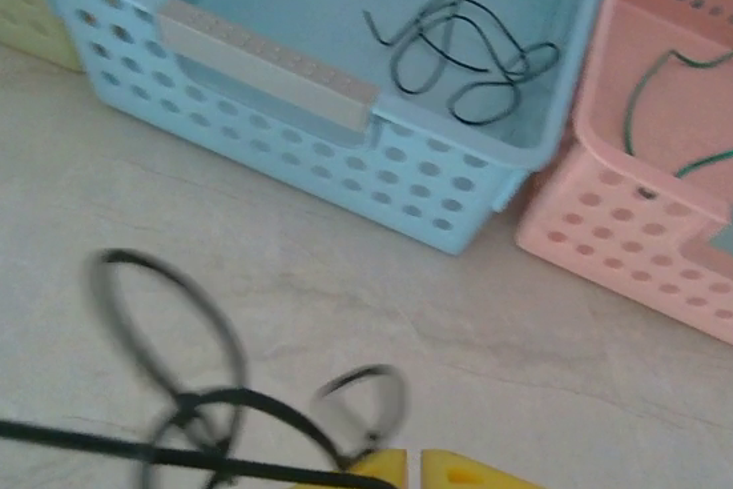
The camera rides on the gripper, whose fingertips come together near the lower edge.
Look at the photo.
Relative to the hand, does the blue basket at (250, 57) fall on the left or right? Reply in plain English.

To grasp the blue basket at (250, 57), the jaws have to slide left.

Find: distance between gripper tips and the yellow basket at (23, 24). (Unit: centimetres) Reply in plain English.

The gap between the jaw tips and the yellow basket at (23, 24) is about 27.3 cm.

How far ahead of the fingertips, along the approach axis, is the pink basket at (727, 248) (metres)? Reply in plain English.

To be level with the pink basket at (727, 248), the gripper must still advance 0.115 m.

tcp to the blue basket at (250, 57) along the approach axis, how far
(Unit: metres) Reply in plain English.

The remaining forward travel before the fingers are even with the blue basket at (250, 57) is 0.122 m.

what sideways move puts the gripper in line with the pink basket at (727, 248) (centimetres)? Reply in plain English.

To be in line with the pink basket at (727, 248), the fingertips should slide 12.0 cm to the right.

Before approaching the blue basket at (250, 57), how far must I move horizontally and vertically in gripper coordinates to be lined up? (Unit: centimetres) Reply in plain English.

The alignment correction needed for the blue basket at (250, 57) in the gripper frame is 5.4 cm to the left and 6.2 cm up.

